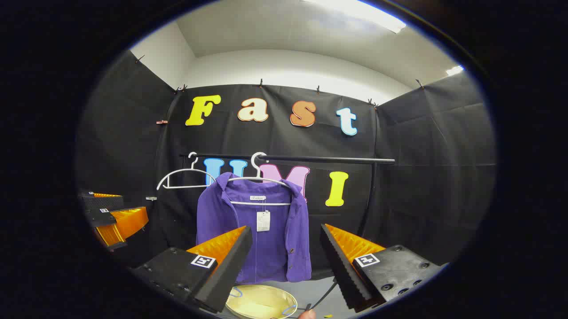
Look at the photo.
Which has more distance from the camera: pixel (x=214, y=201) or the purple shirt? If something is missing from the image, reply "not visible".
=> The purple shirt.
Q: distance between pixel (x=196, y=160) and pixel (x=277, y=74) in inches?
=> 44.6 in.
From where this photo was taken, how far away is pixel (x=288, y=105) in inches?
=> 40.4 in.
